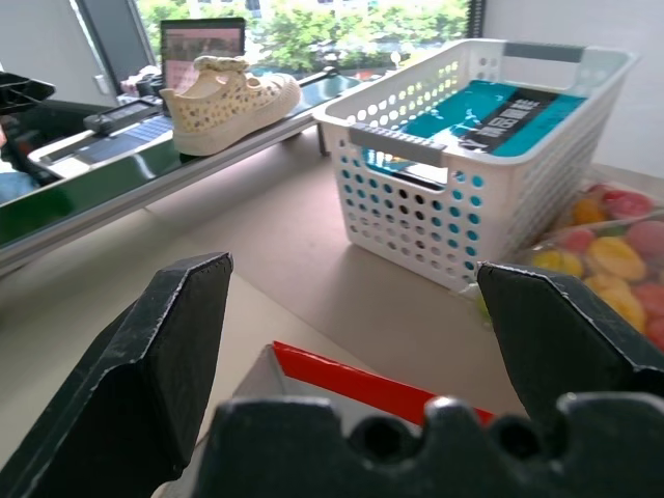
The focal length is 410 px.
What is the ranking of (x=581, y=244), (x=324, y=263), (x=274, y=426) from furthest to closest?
(x=324, y=263), (x=581, y=244), (x=274, y=426)

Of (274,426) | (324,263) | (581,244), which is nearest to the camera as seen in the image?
(274,426)

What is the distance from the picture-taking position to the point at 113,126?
2.370ft

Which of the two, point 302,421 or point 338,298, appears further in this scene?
point 338,298

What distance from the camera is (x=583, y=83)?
0.398 meters

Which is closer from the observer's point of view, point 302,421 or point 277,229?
point 302,421

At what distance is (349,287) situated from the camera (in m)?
0.365

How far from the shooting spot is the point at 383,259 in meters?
0.385

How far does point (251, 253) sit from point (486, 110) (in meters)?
0.284

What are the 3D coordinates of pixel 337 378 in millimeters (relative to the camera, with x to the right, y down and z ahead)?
(6, 67, 210)

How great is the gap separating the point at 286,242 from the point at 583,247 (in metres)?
0.266

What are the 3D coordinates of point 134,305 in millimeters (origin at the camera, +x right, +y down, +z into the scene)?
(-33, 10, 70)

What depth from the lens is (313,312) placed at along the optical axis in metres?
0.347

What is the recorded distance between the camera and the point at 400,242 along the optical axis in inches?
13.74

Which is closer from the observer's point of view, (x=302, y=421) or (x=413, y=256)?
(x=302, y=421)

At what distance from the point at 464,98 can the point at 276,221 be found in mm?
250

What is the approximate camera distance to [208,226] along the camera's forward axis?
0.471m

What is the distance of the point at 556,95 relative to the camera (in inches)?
16.24

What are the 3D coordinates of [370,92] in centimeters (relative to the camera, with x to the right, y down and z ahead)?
(4.2, -14.7, 38.3)

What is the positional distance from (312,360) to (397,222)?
6.26 inches

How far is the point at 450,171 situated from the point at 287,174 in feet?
1.067

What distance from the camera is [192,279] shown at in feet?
0.247

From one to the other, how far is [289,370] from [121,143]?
456 millimetres
